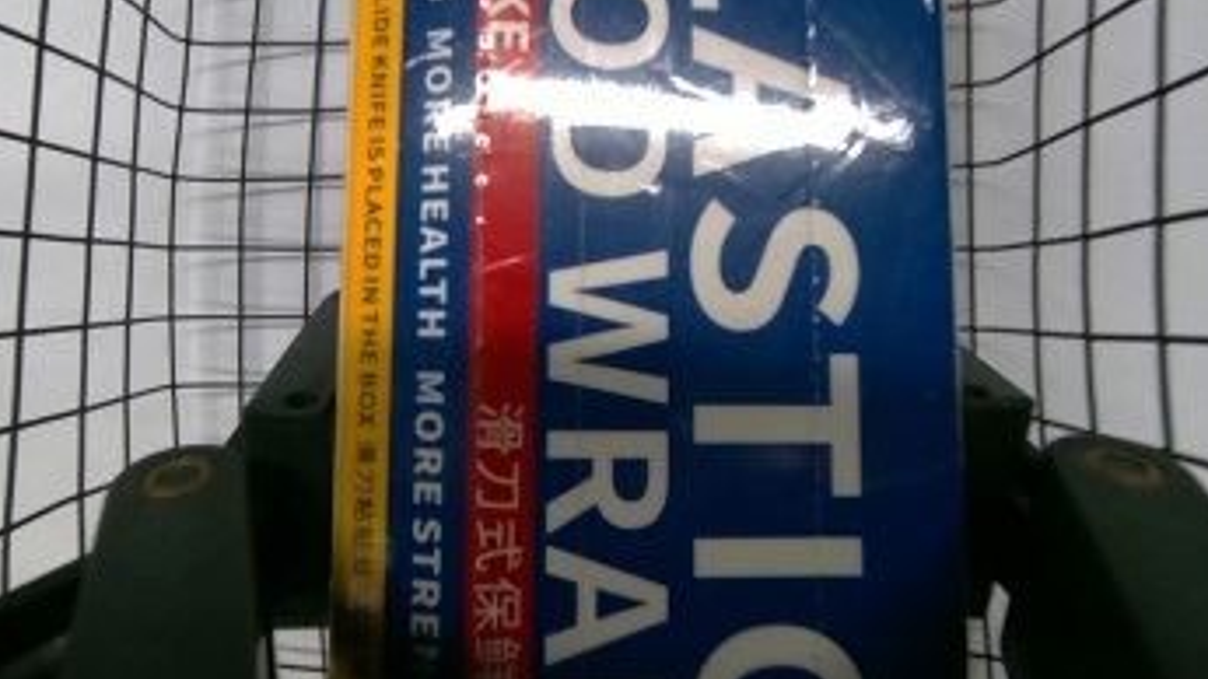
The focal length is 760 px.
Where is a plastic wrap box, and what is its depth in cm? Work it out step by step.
Location: (674, 313)
Endpoints: (344, 273), (950, 273)
Size in the image = 950 - 344 = 606 px
Physical size: about 4.4 cm
Distance from the camera = focal length * physical size / size in the image = 760 * 4.4 / 606 = 5.5 cm
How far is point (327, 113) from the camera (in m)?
0.145
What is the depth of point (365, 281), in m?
0.055
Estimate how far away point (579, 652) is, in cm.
5.3
